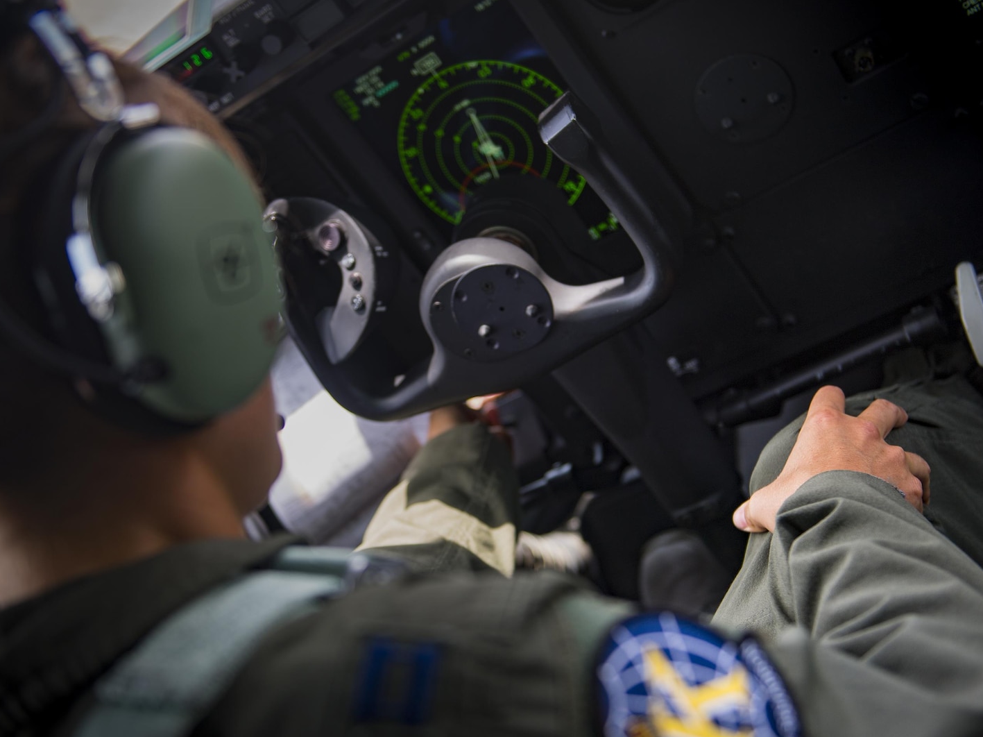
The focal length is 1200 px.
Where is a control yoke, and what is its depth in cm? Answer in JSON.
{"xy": [488, 293], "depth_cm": 82.7}
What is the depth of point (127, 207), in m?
0.486
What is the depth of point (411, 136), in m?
0.954
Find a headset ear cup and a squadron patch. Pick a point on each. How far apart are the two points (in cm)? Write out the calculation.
Headset ear cup: pixel (69, 305), depth ≈ 47.7 cm
Squadron patch: pixel (698, 724), depth ≈ 45.9 cm
Gap in the image plane ≈ 29.6 cm
Depth gap = 47.7 - 45.9 = 1.8 cm
Straight-line distance = √(gap in the image plane² + depth gap²) = √(29.6² + 1.8²) = 29.7 cm
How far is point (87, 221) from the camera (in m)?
0.473
